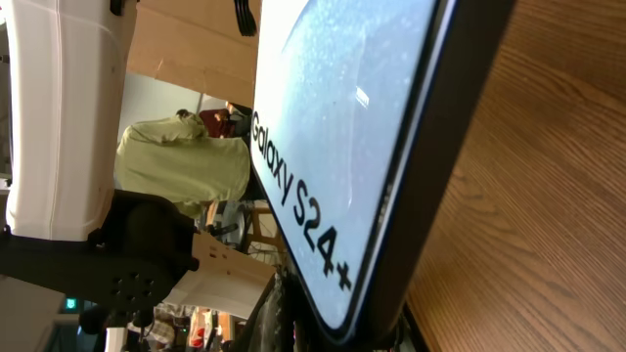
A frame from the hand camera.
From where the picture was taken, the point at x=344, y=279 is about 4.7 cm away.
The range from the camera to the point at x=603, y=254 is 28.7 cm.
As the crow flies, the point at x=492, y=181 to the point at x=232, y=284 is 33.8 cm.
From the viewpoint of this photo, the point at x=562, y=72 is 35.3 cm away.
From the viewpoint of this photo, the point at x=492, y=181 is 40.2 cm away.
